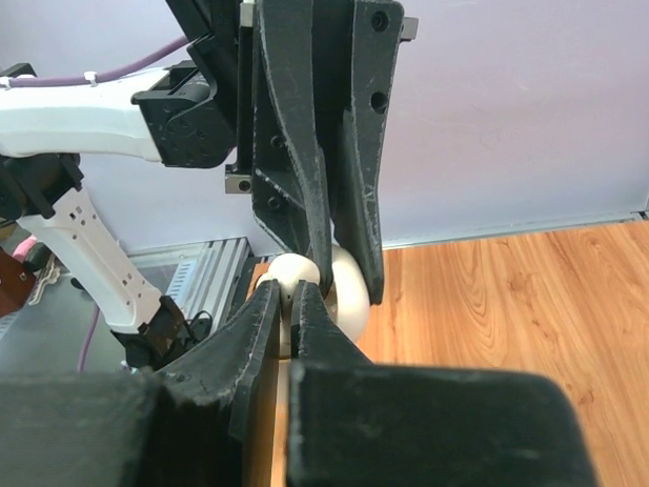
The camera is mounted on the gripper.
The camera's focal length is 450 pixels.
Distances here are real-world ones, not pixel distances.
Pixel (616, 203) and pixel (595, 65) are 10.2 inches apart.
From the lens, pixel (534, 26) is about 24.0 inches away.
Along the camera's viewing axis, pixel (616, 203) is 30.8 inches out.
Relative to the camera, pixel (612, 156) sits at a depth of 28.6 inches.
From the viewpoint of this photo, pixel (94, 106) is 12.9 inches away.
